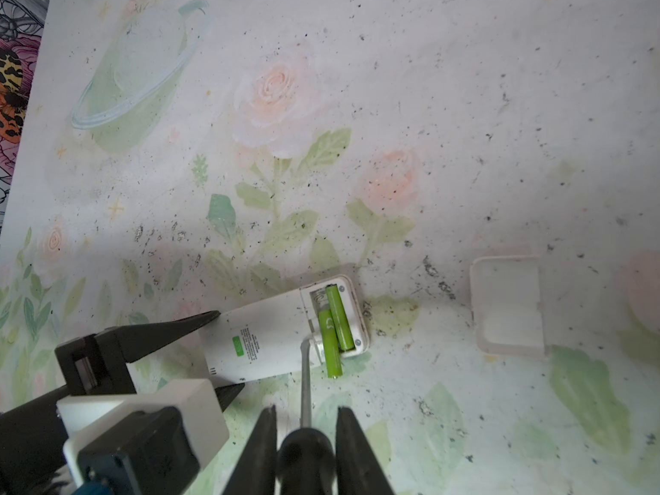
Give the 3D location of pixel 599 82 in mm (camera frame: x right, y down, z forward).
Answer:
(160, -92, 192)

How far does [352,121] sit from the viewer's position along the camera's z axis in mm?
246

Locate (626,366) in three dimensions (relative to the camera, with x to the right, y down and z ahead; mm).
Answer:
(156, 59, 163)

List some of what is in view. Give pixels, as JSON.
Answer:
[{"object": "screwdriver", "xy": [304, 384]}]

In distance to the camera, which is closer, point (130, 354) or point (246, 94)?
point (130, 354)

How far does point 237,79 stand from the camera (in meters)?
0.303

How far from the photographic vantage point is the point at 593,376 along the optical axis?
166mm

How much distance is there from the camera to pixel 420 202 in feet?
0.704

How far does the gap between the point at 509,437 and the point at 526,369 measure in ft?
0.126

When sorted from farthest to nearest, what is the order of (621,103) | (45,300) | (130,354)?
1. (45,300)
2. (621,103)
3. (130,354)

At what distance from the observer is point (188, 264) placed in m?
0.283

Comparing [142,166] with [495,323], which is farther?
[142,166]

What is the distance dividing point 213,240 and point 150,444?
201 millimetres

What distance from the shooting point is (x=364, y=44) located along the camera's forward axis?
25.5cm

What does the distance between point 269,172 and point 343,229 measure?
92 mm

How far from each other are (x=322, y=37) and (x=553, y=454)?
13.11 inches

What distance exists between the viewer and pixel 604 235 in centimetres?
17.7

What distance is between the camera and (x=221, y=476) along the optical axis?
0.231 m
